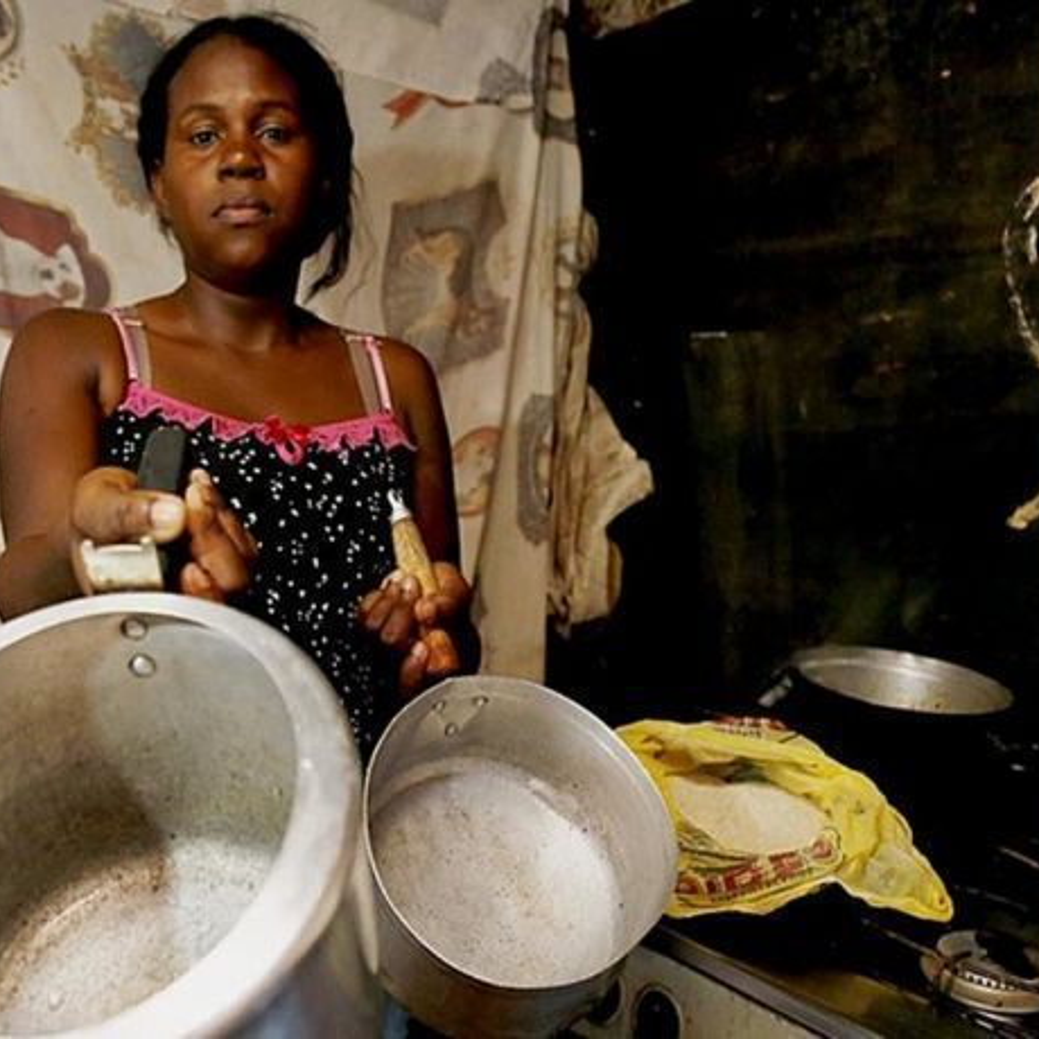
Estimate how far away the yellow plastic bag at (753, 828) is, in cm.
121.2
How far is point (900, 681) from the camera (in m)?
1.618
